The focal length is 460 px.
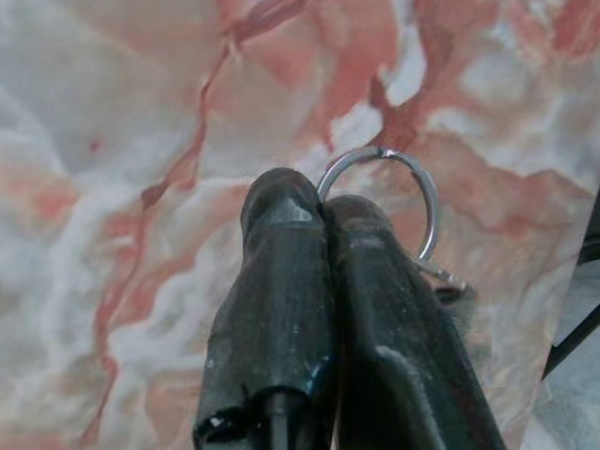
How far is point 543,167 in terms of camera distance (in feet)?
0.934

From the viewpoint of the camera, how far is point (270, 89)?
20.7cm

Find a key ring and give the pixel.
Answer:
[384,197]

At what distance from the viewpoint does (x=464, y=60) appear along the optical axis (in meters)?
0.230

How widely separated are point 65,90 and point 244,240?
0.468 ft

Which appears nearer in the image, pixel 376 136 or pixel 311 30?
pixel 311 30

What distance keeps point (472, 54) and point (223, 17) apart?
5.03 inches

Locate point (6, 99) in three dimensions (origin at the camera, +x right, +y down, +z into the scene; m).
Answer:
(-0.118, -0.050, 0.176)

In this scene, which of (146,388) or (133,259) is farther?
(146,388)

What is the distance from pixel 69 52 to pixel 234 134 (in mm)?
75

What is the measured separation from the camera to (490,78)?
240 millimetres

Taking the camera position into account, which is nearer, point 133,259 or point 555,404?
point 133,259

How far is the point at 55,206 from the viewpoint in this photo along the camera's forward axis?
20.4cm

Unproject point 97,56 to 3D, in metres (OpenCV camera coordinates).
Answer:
(-0.082, -0.068, 0.178)

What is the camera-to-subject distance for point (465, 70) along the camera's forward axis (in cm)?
23.4

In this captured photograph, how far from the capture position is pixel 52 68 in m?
0.175

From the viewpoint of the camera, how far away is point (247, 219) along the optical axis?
0.293 ft

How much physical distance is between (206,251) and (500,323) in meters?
0.247
